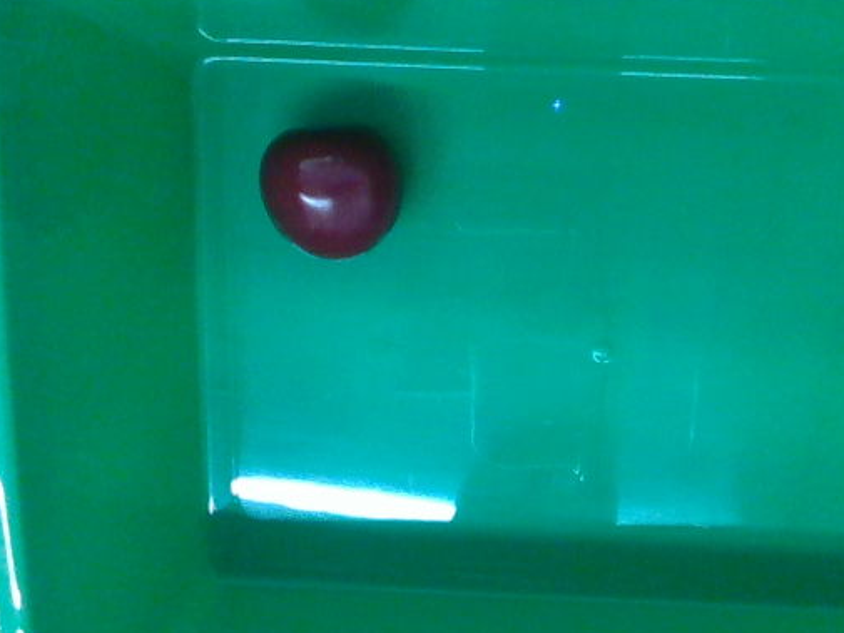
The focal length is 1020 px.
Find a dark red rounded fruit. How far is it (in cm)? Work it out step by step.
Position in the image: (328, 181)
Edge pixels: (263, 196), (400, 191)
Span in pixels = sqrt((400 - 263)**2 + (196 - 191)**2) = 137 px
Actual span ~ 5.1 cm
Distance from the camera = focal length * actual span / span in pixels = 1020 * 5.1 / 137 = 38.0 cm
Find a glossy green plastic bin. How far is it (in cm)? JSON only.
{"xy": [632, 443], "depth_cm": 44.2}
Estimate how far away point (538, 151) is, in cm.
41.7
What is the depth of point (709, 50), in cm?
38.4
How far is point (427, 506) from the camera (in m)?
0.450
